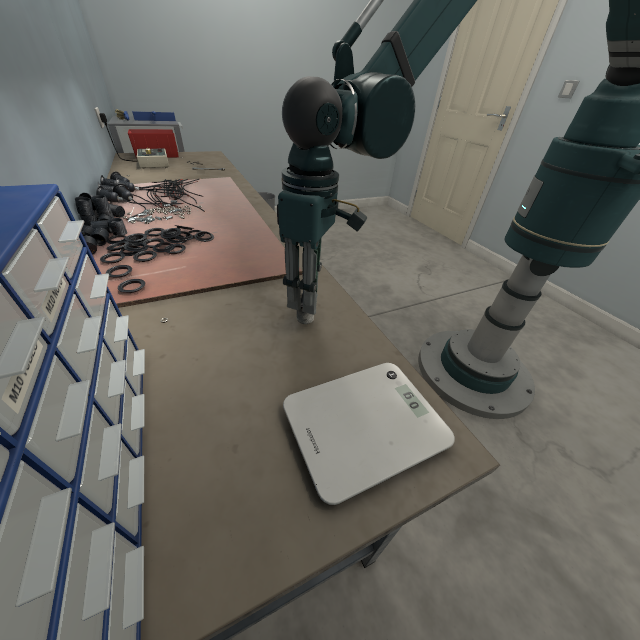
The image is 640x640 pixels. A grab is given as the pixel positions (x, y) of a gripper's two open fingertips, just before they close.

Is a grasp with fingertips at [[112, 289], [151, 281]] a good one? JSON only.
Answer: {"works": true}

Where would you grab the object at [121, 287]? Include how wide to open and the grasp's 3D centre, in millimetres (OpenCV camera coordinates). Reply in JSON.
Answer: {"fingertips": [[113, 292], [150, 282]], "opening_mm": 78, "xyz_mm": [-436, -76, 671]}

